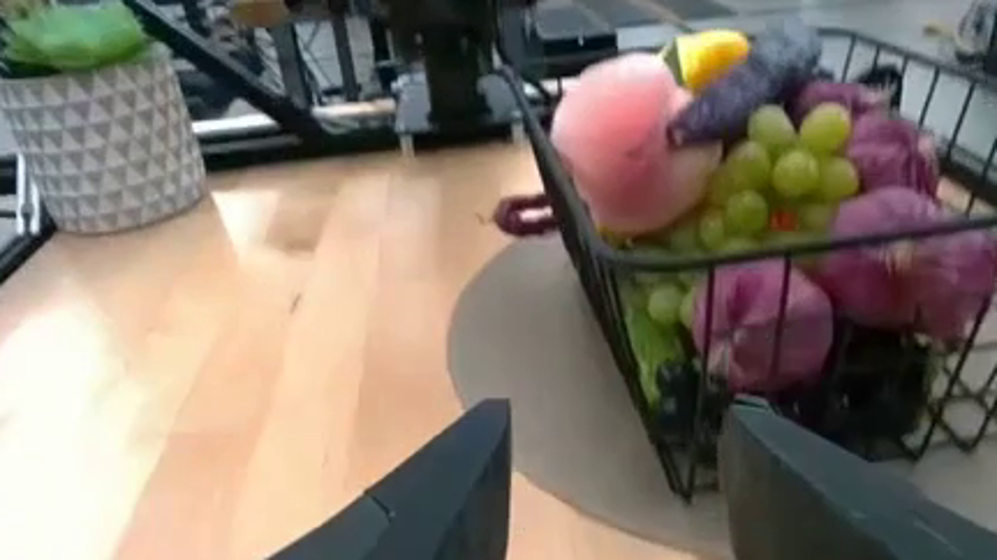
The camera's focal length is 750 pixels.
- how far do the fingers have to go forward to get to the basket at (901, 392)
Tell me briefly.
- About 7.3 inches along the axis.
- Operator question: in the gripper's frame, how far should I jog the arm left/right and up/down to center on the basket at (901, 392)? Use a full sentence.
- Move the gripper 5.4 inches to the right and 3.3 inches down.
